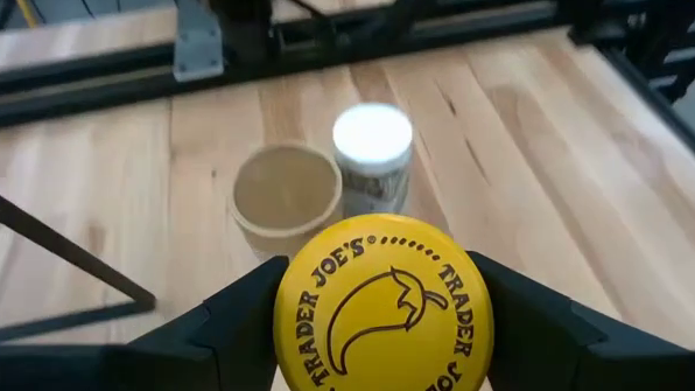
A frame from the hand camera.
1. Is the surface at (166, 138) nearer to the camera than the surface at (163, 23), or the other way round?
The surface at (166, 138)
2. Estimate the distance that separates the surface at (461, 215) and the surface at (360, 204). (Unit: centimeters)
11.2 cm
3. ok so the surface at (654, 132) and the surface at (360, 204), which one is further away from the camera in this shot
The surface at (654, 132)
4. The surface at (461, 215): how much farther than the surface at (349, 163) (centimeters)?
9.8 cm
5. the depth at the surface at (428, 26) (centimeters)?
42.6 cm
